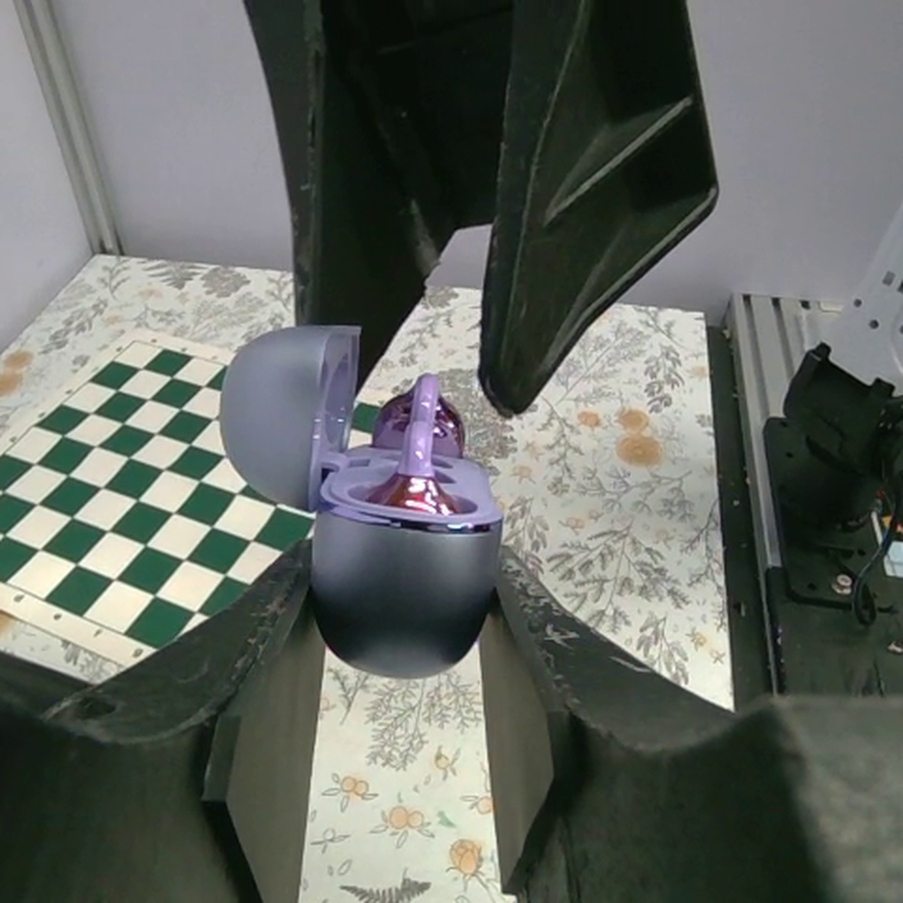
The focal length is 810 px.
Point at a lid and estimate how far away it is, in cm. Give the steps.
Position in the image: (288, 390)
Edges: (271, 500), (299, 327)
Span in pixels = √((299 − 271)² + (500 − 327)²) = 175 px
True span ≈ 2.4 cm
Distance = focal length × true span ÷ span in pixels = 810 × 2.4 ÷ 175 = 11.1 cm
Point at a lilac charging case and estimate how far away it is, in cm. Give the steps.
Position in the image: (405, 563)
Edges: (285, 329), (460, 658)
Span in pixels = √((460 − 285)² + (658 − 329)²) = 373 px
True span ≈ 5.2 cm
Distance = focal length × true span ÷ span in pixels = 810 × 5.2 ÷ 373 = 11.3 cm
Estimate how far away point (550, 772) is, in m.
0.068
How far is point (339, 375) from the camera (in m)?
0.114
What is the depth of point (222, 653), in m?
0.090
